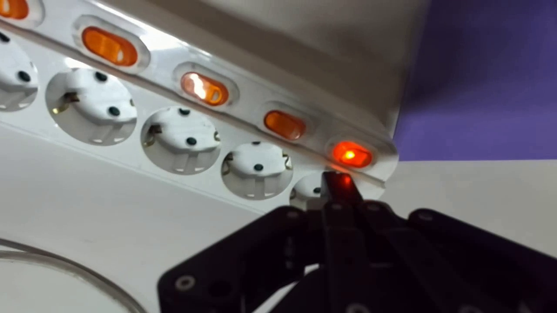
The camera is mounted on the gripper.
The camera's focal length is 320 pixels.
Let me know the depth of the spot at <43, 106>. Approximately 14.6 centimetres.
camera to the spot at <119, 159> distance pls Somewhere near 16.2 centimetres.
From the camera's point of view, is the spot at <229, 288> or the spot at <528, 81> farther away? The spot at <528, 81> is the farther one.
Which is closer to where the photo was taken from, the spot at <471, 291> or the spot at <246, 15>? It's the spot at <471, 291>.
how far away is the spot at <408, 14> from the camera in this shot Somewhere near 16.4 centimetres.
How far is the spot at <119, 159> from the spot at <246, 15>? It's about 9.7 centimetres.
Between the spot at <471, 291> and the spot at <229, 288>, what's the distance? Roughly 6.0 centimetres in a straight line.
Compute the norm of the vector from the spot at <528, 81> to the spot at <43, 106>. My estimate is 25.8 centimetres.
